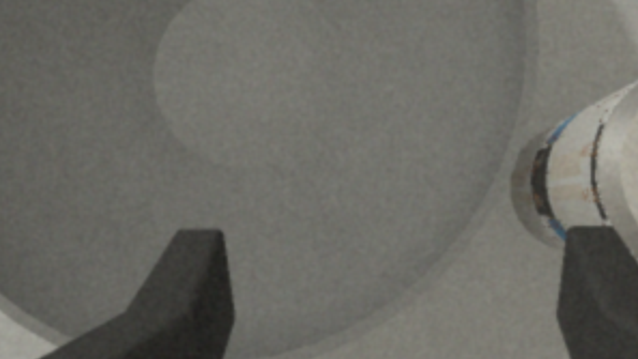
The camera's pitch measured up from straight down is 7°.
